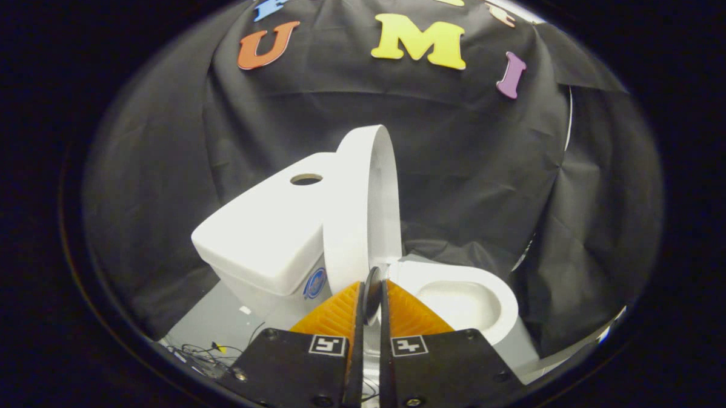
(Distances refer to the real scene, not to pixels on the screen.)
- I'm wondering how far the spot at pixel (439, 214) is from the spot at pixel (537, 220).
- It comes to 0.645 m.
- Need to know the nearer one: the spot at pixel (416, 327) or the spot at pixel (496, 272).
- The spot at pixel (416, 327) is nearer the lens.
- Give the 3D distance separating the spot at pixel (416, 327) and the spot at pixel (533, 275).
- approx 1.191 m
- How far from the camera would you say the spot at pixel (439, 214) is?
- Maybe 1.084 m.
